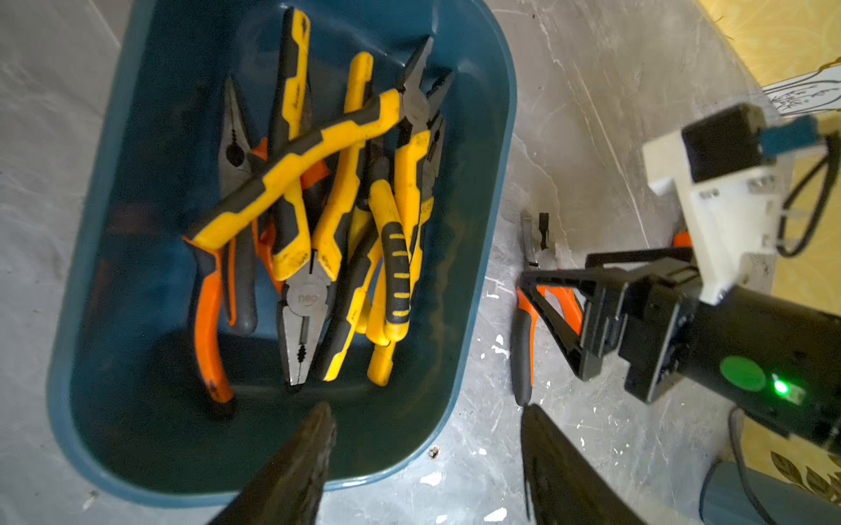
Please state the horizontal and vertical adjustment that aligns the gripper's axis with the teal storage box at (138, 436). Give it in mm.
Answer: 120 left, then 32 down
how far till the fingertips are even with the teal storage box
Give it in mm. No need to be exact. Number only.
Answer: 16
